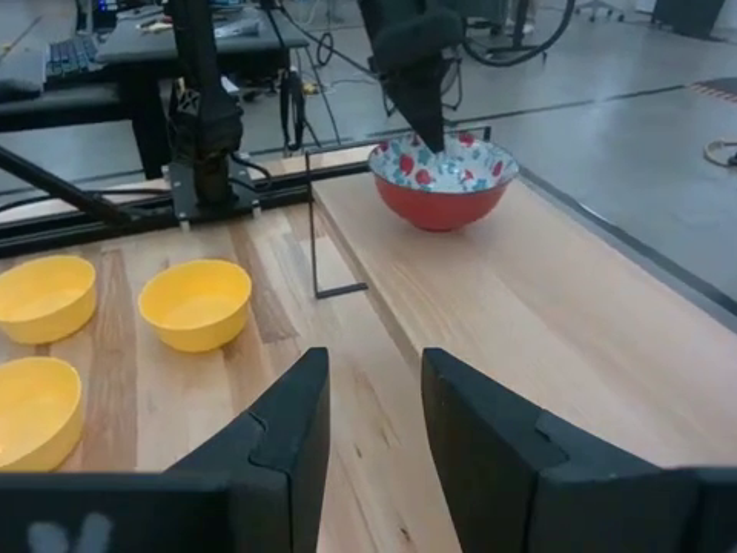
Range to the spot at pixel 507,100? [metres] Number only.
3.859
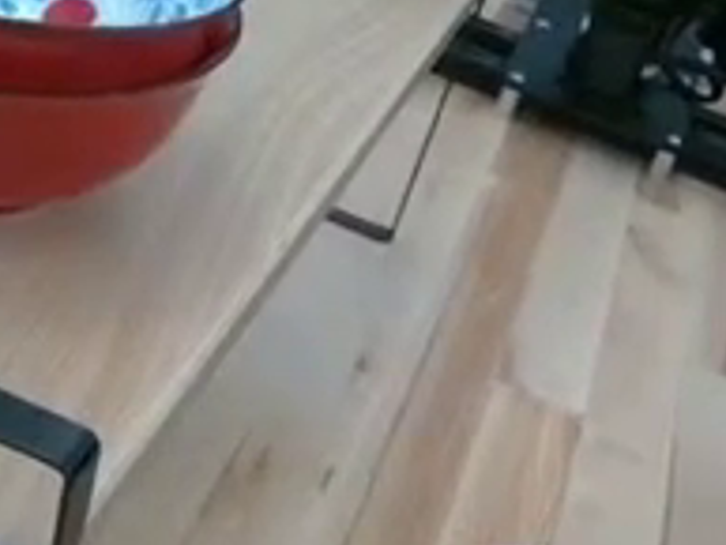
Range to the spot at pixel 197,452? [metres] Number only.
0.474
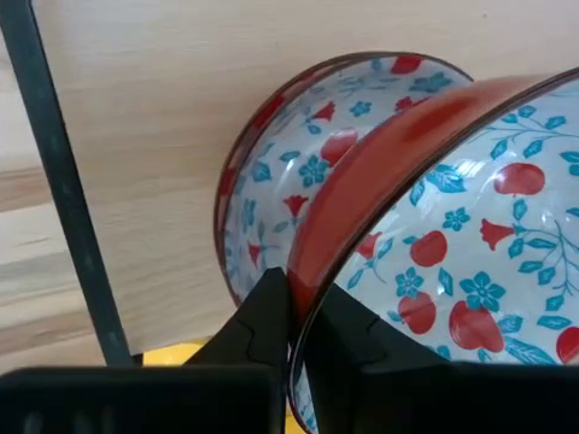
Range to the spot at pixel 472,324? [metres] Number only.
0.147
